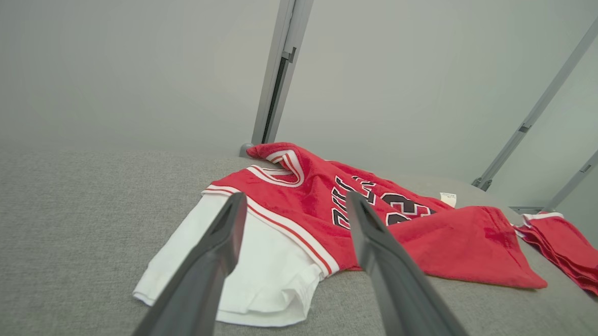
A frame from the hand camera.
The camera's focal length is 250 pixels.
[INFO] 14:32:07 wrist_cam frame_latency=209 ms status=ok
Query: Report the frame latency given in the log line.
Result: The frame latency is 209 ms.
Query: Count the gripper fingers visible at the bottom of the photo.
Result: There are two gripper fingers visible.
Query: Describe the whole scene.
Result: A crumpled red and white garment with black lettering and numbers outlined in white lies on a grey surface. Another piece of red fabric with a white edge is partly visible at the right. Pale panels and grey metal posts stand behind, and two dark gripper fingers reach in from the bottom.
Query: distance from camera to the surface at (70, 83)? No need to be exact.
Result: 51 cm
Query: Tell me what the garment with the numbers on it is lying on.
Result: It is lying on a grey, fabric-like surface.
